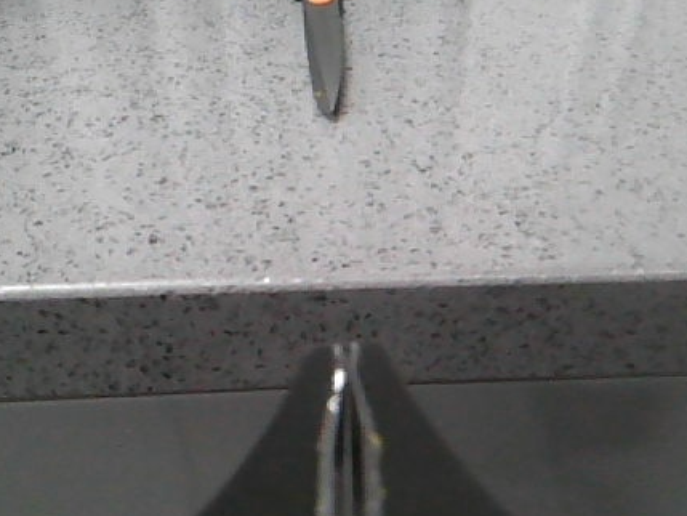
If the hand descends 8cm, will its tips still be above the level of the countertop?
No.
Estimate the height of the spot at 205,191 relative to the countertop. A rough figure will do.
Around 0cm.
